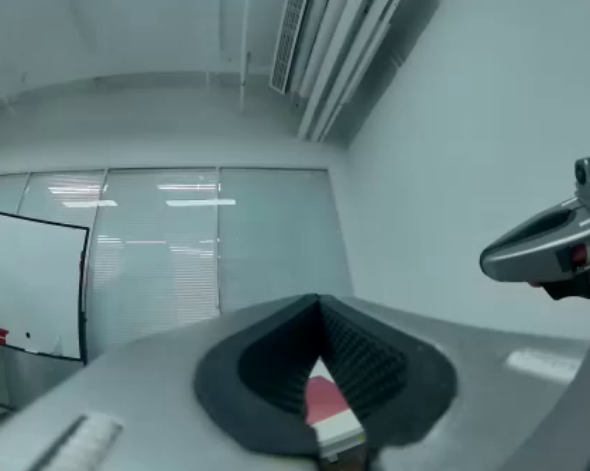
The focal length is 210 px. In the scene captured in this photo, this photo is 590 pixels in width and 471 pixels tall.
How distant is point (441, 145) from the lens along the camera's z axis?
3.412 ft

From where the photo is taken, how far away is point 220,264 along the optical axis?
1.66 m

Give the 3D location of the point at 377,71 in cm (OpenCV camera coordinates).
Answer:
(73.9, -146.5, 146.0)

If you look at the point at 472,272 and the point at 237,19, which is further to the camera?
the point at 237,19

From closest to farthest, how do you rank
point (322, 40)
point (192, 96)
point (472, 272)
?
point (472, 272)
point (322, 40)
point (192, 96)

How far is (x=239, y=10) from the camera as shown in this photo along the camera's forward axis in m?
1.19

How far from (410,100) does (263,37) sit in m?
1.51

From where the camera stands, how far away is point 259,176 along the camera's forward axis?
189.5cm

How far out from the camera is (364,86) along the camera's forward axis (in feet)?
5.51

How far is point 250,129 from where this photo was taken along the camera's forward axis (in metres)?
1.97

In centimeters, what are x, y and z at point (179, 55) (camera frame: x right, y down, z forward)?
(-125.3, -175.7, 156.9)

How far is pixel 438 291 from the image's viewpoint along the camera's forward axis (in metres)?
1.16

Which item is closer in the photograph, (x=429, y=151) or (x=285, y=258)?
(x=429, y=151)

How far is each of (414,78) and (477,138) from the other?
716mm

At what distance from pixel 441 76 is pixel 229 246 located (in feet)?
6.42

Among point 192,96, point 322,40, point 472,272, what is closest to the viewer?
point 472,272

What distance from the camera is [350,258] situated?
185.6 centimetres

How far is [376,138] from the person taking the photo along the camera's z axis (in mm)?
1621

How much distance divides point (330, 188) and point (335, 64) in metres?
1.14

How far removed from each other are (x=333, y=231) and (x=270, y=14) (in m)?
2.08

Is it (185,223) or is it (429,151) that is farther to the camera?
(185,223)

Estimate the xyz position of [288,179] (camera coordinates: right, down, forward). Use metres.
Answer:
(-0.064, -0.519, 1.950)

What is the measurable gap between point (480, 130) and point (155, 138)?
2.54 meters
